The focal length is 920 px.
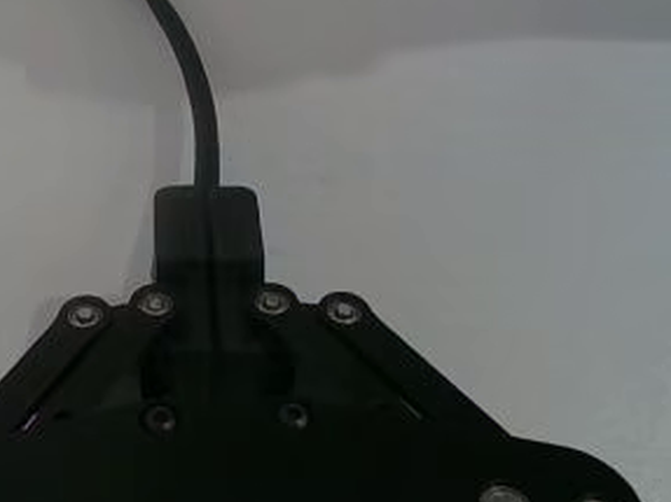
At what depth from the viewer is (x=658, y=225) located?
0.195 meters

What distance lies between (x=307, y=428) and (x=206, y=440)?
12 millimetres

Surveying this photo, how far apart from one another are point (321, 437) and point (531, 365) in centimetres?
7.5

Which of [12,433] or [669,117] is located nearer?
[12,433]

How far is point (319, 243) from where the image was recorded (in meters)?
0.185

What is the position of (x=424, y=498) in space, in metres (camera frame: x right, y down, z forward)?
(0.009, 0.027, 0.108)

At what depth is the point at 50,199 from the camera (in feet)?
0.626

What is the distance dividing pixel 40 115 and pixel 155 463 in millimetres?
118

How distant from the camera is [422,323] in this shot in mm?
179

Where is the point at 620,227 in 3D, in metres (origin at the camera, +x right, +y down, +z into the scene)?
(0.055, -0.005, 0.194)

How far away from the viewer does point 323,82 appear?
8.15 inches

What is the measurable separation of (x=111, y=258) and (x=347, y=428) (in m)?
0.086

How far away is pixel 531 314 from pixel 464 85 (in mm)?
55

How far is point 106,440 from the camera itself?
0.356 ft

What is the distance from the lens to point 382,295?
18.1 centimetres

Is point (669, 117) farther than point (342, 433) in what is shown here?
Yes

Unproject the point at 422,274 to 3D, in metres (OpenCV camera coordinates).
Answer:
(0.016, 0.004, 0.185)

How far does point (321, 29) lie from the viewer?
8.38 inches

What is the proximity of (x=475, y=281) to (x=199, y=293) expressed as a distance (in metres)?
0.059

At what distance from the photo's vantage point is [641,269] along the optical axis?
0.190 meters
